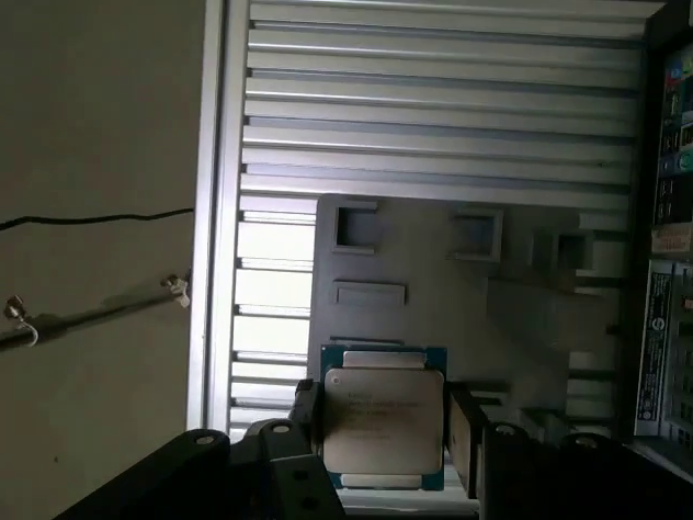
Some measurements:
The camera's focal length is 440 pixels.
Pick the farther one: the cpu at (383, 411) or the surface at (551, 282).
Options: the surface at (551, 282) | the cpu at (383, 411)
-> the surface at (551, 282)
is the camera less than 800mm away from the grey fixture tray at (435, 261)
Options: No | Yes
-> Yes
How far off is the surface at (344, 426) from whoever took this picture?
Options: 76mm | 155mm
-> 155mm
distance from camera to the surface at (306, 332)?
Options: 556mm | 366mm
-> 366mm
